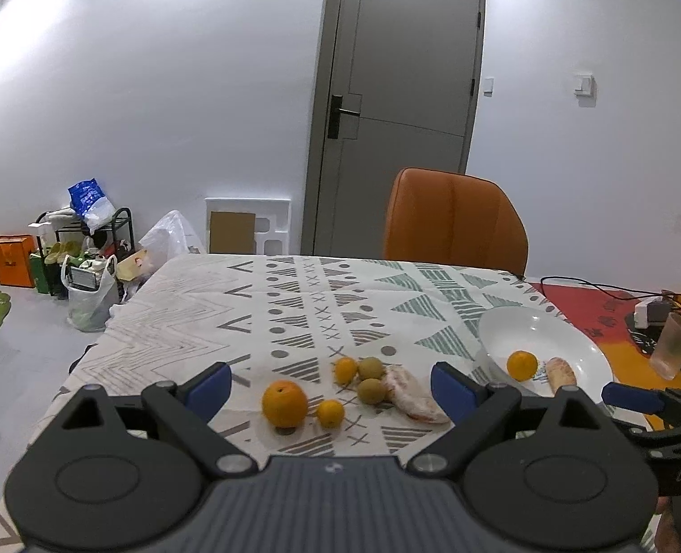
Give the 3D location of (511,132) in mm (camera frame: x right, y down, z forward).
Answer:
(812, -689, 1331)

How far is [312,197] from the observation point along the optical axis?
68.48 inches

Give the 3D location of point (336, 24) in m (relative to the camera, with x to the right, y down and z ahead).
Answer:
(-0.015, -1.288, 1.350)

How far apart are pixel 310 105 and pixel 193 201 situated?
798 mm

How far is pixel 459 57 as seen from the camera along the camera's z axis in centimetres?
148.5

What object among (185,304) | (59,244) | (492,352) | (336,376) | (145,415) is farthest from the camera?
(59,244)

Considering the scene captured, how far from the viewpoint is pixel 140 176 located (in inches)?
60.63

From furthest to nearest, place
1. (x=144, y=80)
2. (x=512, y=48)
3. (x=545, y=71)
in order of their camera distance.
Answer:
1. (x=144, y=80)
2. (x=512, y=48)
3. (x=545, y=71)

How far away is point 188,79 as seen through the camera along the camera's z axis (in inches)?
53.96

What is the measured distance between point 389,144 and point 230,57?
96.1 cm

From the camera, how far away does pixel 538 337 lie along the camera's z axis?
0.417 metres

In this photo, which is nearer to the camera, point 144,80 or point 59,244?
point 144,80

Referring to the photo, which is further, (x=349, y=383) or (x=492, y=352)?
(x=492, y=352)

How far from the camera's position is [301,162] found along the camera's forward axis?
1.658 metres

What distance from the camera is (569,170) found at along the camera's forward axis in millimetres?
995

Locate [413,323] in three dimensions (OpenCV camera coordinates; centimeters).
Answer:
(9.8, 6.3, 43.7)

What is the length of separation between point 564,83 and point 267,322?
1372 mm

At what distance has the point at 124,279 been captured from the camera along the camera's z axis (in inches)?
57.01

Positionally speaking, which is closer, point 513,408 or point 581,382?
point 513,408

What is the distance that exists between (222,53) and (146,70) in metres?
0.428

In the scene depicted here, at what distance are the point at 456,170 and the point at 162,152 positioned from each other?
1.635m

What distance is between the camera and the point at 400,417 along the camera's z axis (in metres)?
0.295

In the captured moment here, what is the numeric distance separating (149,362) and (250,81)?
1.581 metres
